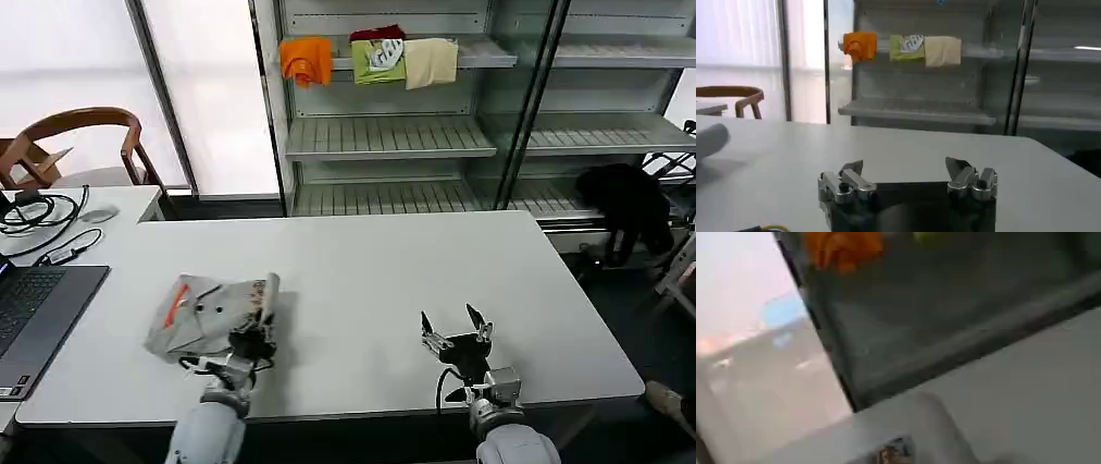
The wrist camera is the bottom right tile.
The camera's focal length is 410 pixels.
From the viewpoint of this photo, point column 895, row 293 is 1.5m away.
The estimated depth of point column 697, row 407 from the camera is 1.7m.
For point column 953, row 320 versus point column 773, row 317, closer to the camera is point column 953, row 320.
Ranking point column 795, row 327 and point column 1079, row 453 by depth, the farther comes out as point column 795, row 327.
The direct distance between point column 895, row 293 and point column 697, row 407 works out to 0.9m.
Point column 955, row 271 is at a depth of 1.5m.
